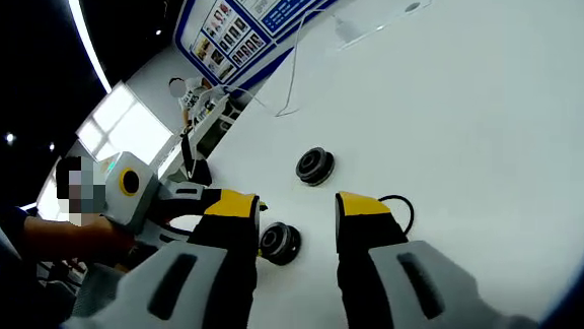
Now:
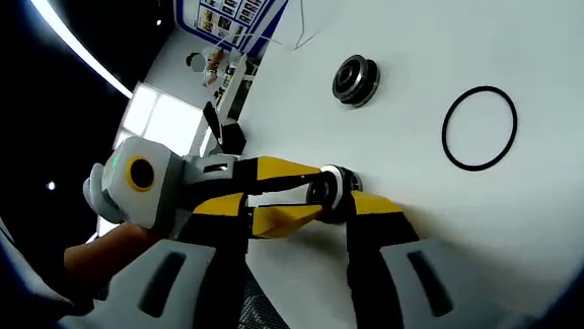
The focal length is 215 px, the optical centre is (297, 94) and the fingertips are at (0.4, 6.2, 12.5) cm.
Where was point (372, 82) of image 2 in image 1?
[327, 171]
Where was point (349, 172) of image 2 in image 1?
[294, 230]
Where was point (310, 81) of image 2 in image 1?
[280, 153]
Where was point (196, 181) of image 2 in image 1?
[168, 198]
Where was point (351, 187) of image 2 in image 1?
[293, 242]
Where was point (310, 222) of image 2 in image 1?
[259, 259]
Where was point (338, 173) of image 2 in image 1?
[285, 229]
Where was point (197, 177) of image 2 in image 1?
[170, 195]
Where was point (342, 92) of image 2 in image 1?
[302, 173]
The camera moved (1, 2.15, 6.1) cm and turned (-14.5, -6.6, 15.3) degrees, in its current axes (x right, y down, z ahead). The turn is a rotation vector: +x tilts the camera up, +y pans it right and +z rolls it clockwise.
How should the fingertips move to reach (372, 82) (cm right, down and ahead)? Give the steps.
In image 1: (327, 171)
Lens distortion: too large to triangulate
Depth ~ 16.0 cm
Right of the camera ~ 5.9 cm
Down from the camera ~ -0.9 cm
From the fingertips = (right, down, depth) - fingertips = (5.9, -0.9, 16.0) - (0.4, 6.2, 12.5) = (5.5, -7.1, 3.5) cm
Between the fingers? no
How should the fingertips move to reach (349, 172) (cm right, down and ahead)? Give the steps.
In image 1: (294, 230)
Lens distortion: too large to triangulate
Depth ~ 13.2 cm
Right of the camera ~ 3.4 cm
Down from the camera ~ 5.1 cm
From the fingertips = (right, down, depth) - fingertips = (3.4, 5.1, 13.2) - (0.4, 6.2, 12.5) = (3.0, -1.1, 0.7) cm
Between the fingers? maybe
